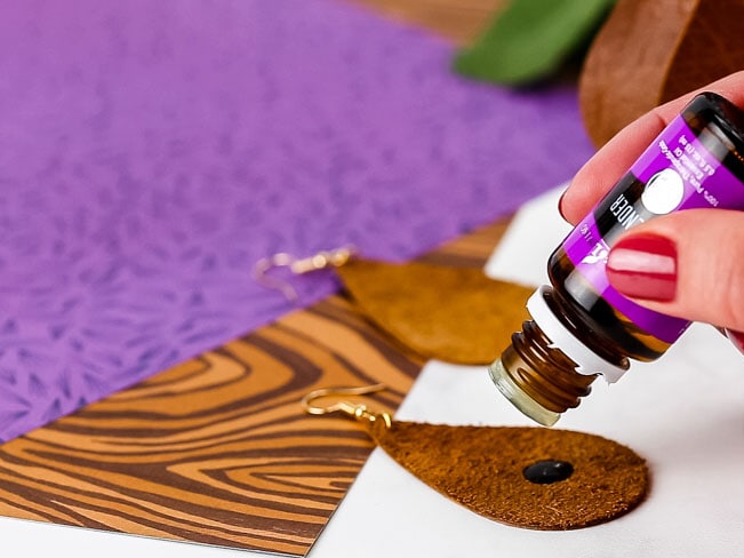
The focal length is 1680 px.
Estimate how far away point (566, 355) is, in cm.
27.5
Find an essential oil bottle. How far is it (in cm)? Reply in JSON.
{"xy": [578, 264], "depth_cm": 27.1}
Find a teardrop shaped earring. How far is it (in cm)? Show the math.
Location: (504, 467)
Endpoints: (305, 408), (641, 501)
Apparent size = √((641 − 305)² + (501 − 408)²) = 349 px
True size ≈ 6.1 cm
Depth = focal length × true size / apparent size = 1680 × 6.1 / 349 = 29.4 cm
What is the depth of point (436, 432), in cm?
30.7
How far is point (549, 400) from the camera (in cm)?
28.1
